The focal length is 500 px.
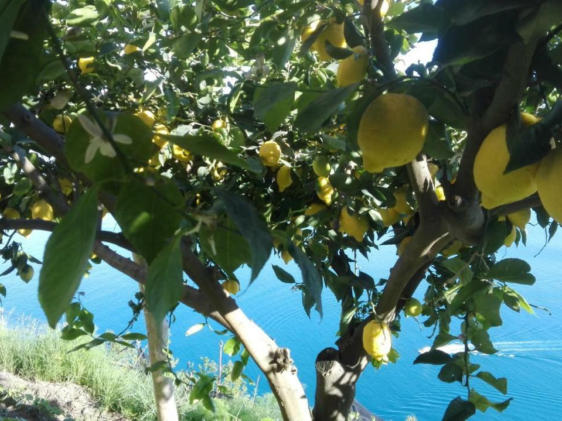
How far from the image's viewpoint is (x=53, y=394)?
3.67 meters

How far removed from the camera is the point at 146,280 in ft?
0.87

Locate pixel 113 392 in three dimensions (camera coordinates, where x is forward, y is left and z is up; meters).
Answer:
(3.72, 1.26, -1.37)

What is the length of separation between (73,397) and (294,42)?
371 centimetres

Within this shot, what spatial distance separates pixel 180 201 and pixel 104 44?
85 centimetres

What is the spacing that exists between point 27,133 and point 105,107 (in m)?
0.63

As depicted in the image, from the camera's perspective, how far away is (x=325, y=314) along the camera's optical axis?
3480 millimetres

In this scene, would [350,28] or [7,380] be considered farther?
[7,380]

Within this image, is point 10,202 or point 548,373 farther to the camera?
point 548,373

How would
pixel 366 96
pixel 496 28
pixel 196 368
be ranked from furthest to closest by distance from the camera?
pixel 196 368, pixel 366 96, pixel 496 28

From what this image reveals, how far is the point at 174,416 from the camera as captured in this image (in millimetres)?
2328

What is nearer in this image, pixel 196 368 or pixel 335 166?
pixel 335 166

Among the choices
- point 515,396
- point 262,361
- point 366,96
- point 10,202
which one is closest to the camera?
point 366,96

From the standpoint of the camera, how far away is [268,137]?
1.41 m

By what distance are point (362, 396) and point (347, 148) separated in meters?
3.16

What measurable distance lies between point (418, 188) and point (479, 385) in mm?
2866

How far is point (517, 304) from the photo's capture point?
1.14m

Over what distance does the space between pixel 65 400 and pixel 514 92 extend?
3945 mm

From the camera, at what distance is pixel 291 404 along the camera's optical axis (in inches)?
47.8

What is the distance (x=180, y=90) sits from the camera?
1260mm

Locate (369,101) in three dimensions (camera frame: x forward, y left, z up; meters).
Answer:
(0.50, -0.09, 0.11)

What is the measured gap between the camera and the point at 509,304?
113 centimetres

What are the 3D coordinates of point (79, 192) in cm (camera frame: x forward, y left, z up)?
(82, 34, 3)
